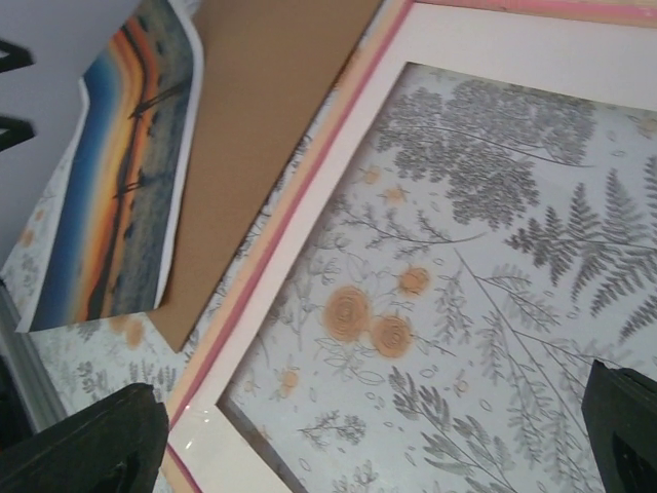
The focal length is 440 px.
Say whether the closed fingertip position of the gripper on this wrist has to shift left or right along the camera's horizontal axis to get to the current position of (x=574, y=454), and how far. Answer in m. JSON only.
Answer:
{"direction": "right", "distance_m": 0.112}

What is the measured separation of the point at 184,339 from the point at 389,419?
215 millimetres

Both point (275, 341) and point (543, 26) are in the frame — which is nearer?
point (543, 26)

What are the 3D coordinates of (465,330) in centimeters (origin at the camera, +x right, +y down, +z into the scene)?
(8.3, 5.0, 25.9)

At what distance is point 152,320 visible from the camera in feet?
1.44

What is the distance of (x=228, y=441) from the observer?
341mm

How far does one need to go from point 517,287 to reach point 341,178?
0.545 feet

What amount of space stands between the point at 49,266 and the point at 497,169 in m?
0.59

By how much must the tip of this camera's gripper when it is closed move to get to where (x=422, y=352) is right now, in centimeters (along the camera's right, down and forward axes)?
(4.9, 3.2, 17.6)

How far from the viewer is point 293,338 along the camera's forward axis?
33.6 cm

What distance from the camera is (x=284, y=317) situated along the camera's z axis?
34.7 centimetres

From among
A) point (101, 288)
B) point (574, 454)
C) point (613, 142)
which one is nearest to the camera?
point (574, 454)

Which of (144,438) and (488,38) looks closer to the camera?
(144,438)

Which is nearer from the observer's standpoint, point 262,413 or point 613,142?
point 613,142

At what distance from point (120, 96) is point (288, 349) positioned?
496 millimetres

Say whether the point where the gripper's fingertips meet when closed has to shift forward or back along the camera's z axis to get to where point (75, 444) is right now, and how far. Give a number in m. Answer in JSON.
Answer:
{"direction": "back", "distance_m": 0.024}

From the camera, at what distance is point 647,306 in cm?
20.6

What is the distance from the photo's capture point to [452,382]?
25.4 cm

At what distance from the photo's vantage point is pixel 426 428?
10.08 inches

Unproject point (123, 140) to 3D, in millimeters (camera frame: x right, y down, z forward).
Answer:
(-264, -137, 593)

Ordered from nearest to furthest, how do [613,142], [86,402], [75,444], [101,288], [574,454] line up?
[75,444], [574,454], [613,142], [86,402], [101,288]

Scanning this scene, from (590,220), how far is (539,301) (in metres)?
0.05

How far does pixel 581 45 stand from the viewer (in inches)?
10.44

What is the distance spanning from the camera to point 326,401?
0.992ft

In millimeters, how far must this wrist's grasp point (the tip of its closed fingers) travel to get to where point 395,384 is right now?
191

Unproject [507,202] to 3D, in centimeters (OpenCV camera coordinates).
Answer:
(11.1, -2.7, 26.6)

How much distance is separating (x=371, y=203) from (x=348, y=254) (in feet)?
0.14
